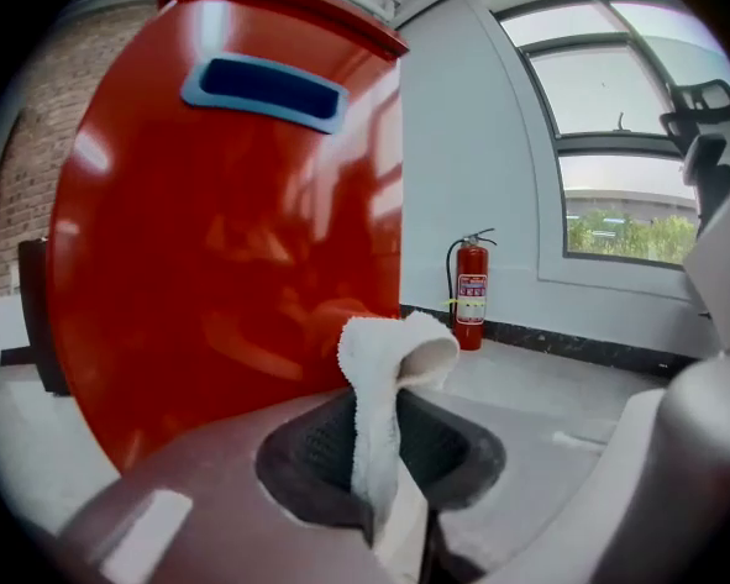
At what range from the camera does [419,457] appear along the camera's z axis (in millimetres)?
70

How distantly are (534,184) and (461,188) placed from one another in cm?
34.8

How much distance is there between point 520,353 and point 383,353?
0.82m

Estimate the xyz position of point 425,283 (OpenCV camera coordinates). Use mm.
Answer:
(341, -50, 1019)

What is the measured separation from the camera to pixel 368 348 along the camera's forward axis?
90 mm

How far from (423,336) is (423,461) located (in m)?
0.06

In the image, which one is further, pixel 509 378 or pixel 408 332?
pixel 509 378

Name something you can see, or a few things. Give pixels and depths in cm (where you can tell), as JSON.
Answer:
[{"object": "extinguisher", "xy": [471, 292], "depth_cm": 64.1}, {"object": "cloth", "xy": [388, 389], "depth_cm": 8.3}, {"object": "window", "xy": [618, 162]}, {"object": "box", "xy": [222, 250]}]

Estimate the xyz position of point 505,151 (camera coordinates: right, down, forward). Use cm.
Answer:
(63.4, -65.1, 60.3)

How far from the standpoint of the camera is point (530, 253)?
1.955ft

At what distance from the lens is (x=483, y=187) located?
0.72 m

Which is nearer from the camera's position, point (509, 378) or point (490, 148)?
point (509, 378)

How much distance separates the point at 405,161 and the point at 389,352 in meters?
1.34

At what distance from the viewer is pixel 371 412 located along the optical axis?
0.275ft

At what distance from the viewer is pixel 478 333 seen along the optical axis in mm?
658

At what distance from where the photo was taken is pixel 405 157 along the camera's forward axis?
1059 millimetres

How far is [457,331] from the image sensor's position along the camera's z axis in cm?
69.2

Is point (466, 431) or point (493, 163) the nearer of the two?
point (466, 431)
